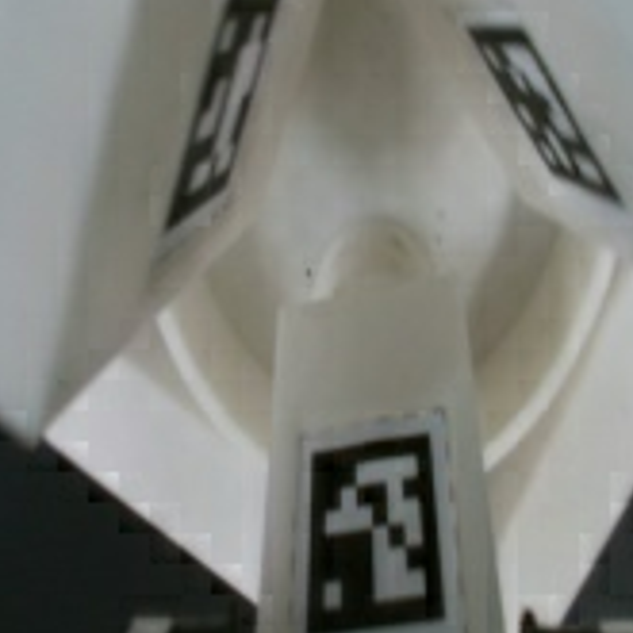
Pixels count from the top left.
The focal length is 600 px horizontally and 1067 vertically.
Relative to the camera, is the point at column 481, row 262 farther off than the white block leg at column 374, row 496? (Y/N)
Y.
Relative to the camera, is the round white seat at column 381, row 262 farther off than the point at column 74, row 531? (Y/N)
N.
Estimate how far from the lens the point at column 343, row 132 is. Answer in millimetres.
~138 millimetres.
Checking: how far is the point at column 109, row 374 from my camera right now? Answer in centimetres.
~13.3 centimetres.
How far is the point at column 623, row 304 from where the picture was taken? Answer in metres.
~0.119 metres.
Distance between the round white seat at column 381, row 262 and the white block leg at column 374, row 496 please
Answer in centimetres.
~6.3 centimetres.
